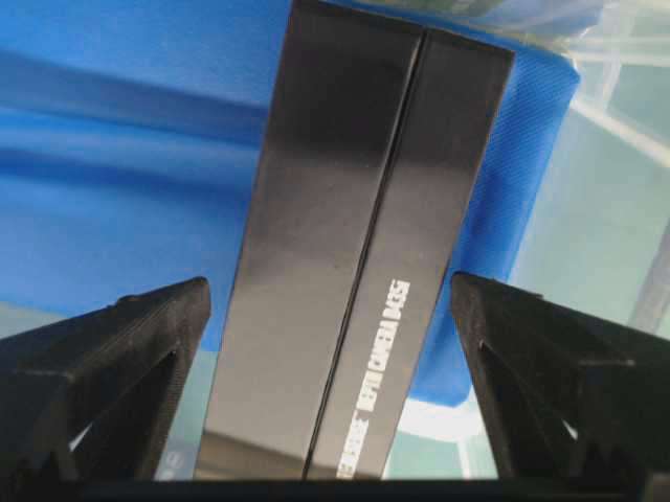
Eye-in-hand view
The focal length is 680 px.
1. How far is the spot at <411, 248> from where the picture was taken?
6.6 in
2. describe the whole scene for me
A long, dark, smooth block with a groove down its length and white printed text lies at a slant, mostly over blue fabric. Black gripper fingers come in from the lower left and lower right. Clear plastic and a pale greenish surface show around the edges.
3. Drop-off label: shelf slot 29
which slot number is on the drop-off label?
The label says slot 29.
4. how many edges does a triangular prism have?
A triangular prism has nine edges.
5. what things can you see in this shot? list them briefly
A long dark block with a lengthwise groove and white lettering, blue fabric, some clear plastic, and two black gripper fingers.
6. Depth estimate for the point at pixel <345, 263>, please.
6.7 in
7. How far off is the spot at <489, 203> from whoever took this picture?
10.0 in
8. Estimate the distance between the camera and the spot at <203, 297>.
6.3 in
